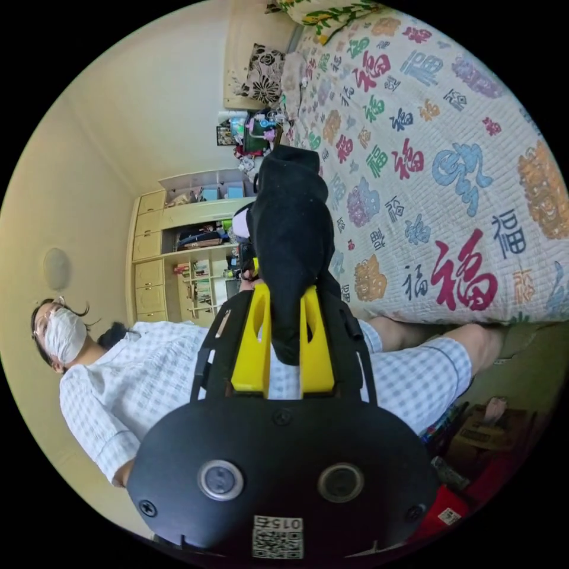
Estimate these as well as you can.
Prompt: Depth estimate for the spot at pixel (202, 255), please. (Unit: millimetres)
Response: Approximately 2254 mm.

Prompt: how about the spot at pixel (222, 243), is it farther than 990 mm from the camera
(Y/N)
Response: Y

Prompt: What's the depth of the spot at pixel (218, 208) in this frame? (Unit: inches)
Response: Looks like 84.4 in.

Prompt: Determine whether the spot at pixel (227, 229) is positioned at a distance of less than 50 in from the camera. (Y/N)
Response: N

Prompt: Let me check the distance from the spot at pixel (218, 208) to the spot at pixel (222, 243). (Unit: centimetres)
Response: Somewhere around 51.9 cm.

